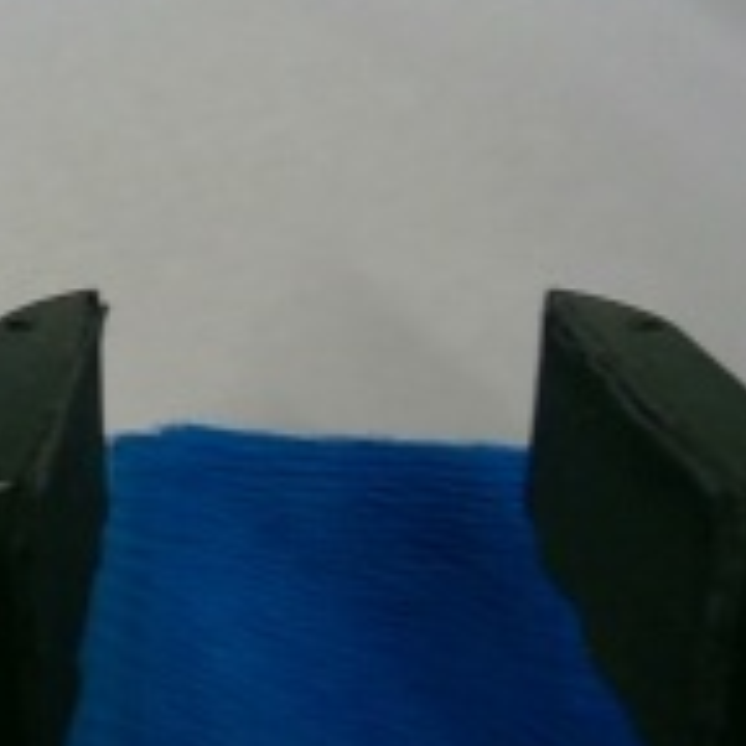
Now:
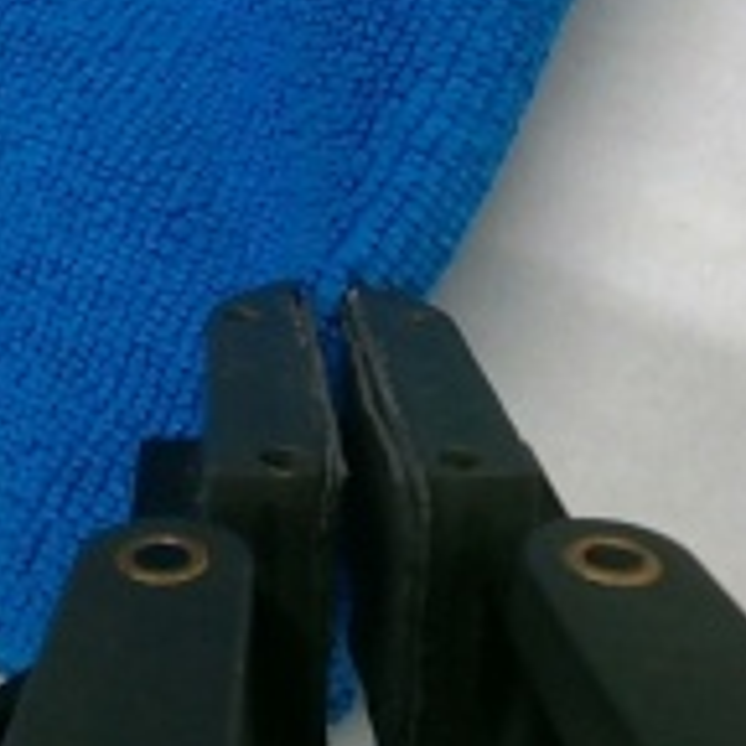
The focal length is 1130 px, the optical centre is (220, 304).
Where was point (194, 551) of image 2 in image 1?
on the gripper
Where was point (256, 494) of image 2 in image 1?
on the gripper
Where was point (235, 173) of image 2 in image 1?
out of view
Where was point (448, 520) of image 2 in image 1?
on the gripper
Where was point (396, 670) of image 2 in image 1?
on the gripper
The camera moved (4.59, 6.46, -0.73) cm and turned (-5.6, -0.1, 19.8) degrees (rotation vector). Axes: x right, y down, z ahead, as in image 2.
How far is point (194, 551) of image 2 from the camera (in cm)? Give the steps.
Same point in image 1: it moves with the camera, so can't triangulate
Depth by eye ≈ 6.8 cm
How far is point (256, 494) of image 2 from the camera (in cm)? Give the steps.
Same point in image 1: it moves with the camera, so can't triangulate
Depth by eye ≈ 7.2 cm
